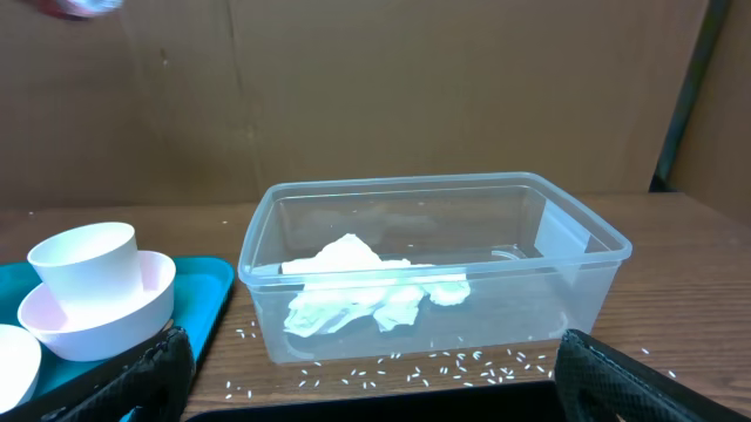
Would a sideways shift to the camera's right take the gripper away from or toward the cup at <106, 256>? away from
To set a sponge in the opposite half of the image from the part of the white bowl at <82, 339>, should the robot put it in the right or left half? right
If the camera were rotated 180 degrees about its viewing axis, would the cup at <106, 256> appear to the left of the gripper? no
